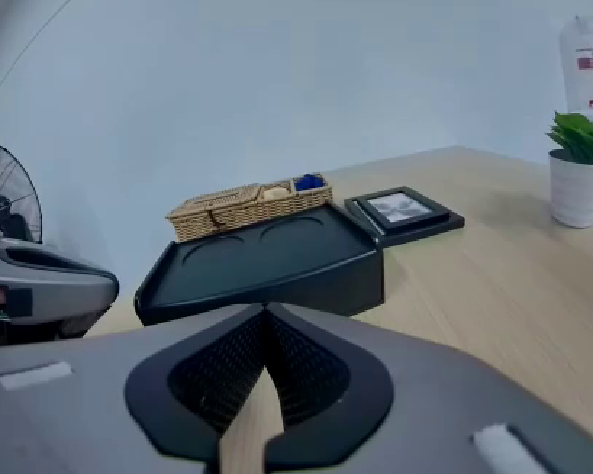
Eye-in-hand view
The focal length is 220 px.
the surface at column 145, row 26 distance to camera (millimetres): 549
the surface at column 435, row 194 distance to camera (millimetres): 428
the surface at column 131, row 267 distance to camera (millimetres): 1154
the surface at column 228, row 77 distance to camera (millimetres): 683
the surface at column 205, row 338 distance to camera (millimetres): 70
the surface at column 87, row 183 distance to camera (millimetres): 903
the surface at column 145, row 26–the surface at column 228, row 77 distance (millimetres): 503
